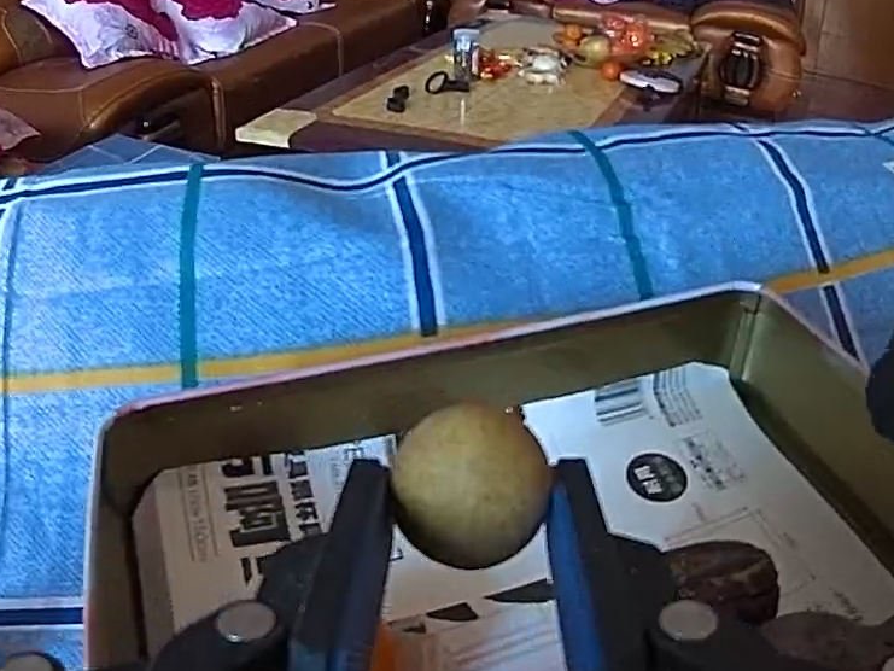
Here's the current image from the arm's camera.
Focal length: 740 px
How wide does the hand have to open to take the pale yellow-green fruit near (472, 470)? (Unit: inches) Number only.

0.9

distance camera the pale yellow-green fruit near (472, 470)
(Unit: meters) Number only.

0.107

